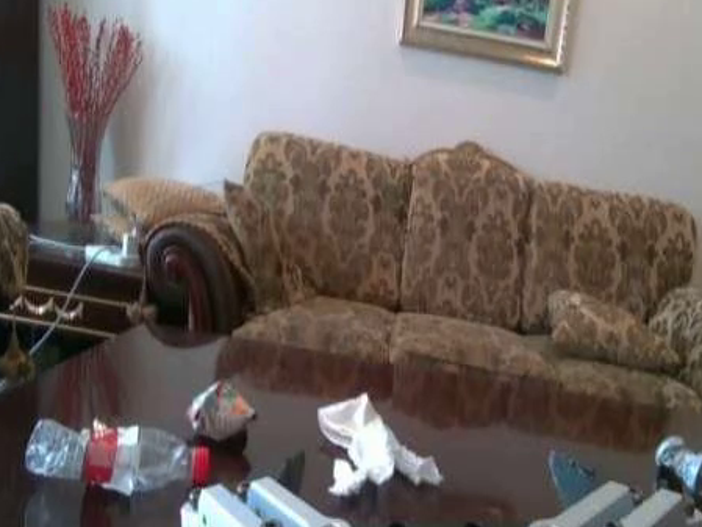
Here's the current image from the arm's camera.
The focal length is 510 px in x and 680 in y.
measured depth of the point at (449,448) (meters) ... 0.85
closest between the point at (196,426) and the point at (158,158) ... point at (196,426)
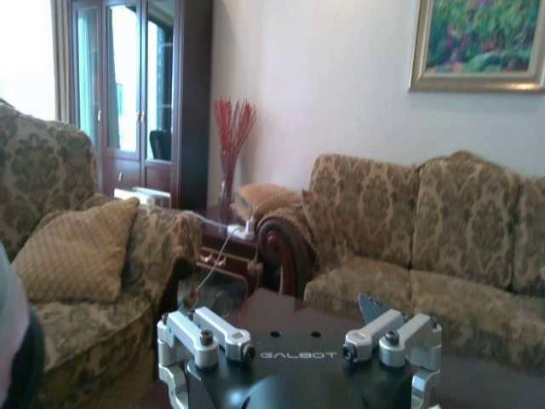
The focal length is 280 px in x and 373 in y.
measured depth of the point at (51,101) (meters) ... 2.87
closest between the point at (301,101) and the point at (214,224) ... point at (214,224)
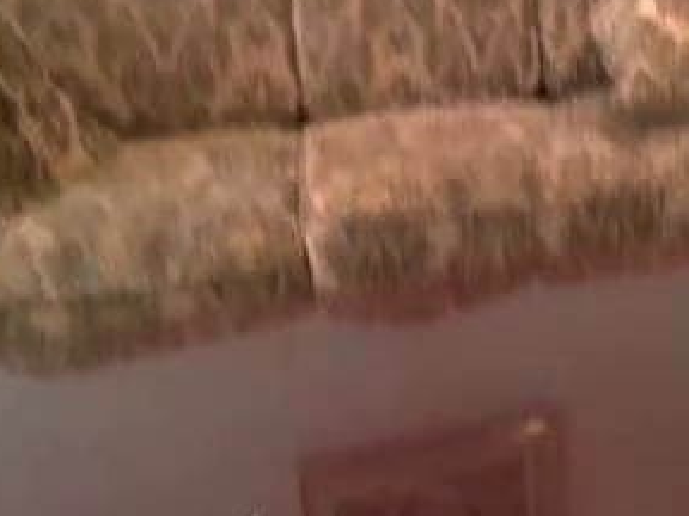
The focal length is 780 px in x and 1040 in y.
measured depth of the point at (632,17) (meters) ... 1.46
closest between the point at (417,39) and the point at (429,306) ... point at (429,306)
